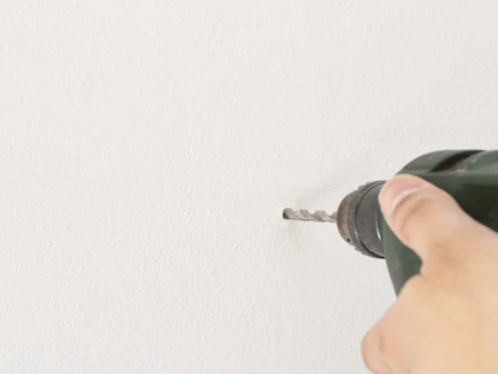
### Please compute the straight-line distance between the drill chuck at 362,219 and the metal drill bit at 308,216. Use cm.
Roughly 17.3 cm.

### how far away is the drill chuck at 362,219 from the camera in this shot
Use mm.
Its depth is about 556 mm.

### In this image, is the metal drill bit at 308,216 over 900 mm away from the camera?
No

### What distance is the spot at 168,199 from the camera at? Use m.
The camera is 0.713 m from the spot at 168,199.

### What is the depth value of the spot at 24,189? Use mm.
Approximately 676 mm.

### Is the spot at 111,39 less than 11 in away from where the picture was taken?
No

